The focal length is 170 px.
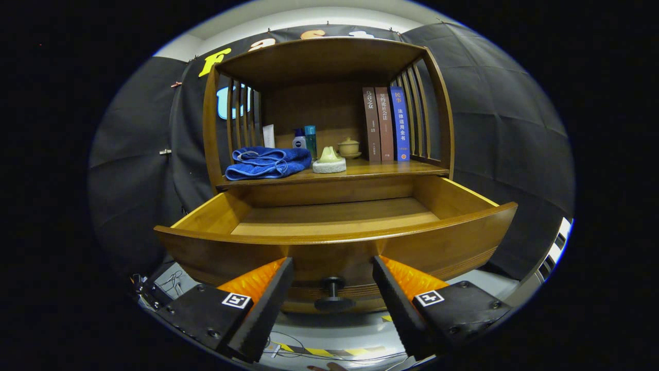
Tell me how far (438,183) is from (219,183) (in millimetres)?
500

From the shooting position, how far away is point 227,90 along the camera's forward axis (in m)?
0.74

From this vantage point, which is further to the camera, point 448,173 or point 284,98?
point 284,98

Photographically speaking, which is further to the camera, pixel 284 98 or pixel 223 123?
pixel 223 123

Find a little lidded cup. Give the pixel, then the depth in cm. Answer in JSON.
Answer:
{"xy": [349, 148], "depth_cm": 53.5}

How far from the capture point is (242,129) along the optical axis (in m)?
0.45

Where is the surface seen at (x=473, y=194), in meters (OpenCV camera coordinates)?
(0.234, 0.003, 0.210)

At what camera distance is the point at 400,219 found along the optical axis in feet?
1.16

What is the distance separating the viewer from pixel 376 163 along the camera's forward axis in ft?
1.45

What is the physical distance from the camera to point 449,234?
0.430 ft

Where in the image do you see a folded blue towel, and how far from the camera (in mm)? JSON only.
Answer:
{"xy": [267, 162], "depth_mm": 356}

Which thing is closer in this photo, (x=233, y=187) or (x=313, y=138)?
(x=233, y=187)

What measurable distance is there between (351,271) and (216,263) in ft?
0.49

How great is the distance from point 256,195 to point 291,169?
0.18 meters

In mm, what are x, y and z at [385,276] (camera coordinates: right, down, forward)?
(36, 68, 101)

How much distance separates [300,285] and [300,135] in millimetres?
548

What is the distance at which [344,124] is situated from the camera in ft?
1.96

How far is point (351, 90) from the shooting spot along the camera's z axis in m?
0.55

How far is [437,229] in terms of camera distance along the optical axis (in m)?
0.13

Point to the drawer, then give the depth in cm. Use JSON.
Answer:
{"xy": [334, 226], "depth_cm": 35.2}
